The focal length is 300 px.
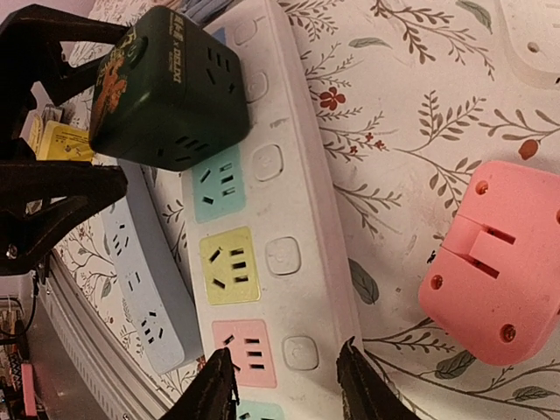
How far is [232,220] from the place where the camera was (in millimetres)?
138

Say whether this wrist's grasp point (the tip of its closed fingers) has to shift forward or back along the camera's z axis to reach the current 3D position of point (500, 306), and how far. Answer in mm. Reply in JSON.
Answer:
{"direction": "back", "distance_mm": 20}

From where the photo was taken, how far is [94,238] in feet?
0.921

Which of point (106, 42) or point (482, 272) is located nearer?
point (482, 272)

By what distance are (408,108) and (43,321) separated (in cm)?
62.8

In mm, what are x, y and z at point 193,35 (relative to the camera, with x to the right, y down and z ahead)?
(-38, -75, 111)

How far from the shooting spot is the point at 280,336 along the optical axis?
0.118 meters

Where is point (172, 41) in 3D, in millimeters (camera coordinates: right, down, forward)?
(-43, -65, 99)

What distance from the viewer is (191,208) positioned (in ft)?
0.506

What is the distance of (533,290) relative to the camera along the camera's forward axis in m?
0.065

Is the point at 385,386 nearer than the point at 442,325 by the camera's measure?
Yes

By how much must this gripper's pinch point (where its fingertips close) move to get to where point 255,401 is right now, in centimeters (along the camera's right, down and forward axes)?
(-1.4, 3.9, 2.8)

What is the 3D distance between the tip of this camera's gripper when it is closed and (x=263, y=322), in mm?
31

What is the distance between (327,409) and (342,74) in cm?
16.2

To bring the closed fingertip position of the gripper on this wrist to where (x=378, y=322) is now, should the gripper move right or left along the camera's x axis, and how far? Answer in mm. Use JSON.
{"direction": "right", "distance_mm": 43}

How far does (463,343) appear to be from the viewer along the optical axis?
0.265 ft

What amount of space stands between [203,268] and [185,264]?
58 millimetres

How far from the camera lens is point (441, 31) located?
0.394ft

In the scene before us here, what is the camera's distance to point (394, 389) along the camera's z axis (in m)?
0.117

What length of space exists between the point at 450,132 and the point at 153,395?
0.287 m

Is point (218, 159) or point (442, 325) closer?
point (442, 325)

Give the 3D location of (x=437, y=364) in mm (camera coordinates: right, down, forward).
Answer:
(70, 70, 109)

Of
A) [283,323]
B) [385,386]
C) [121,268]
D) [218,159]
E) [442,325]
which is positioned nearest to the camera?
[385,386]

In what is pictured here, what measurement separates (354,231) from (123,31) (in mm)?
154

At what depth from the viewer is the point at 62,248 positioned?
0.345m

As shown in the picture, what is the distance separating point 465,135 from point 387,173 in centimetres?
4.2

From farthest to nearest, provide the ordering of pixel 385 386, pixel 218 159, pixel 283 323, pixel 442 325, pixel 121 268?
pixel 121 268 → pixel 218 159 → pixel 283 323 → pixel 442 325 → pixel 385 386
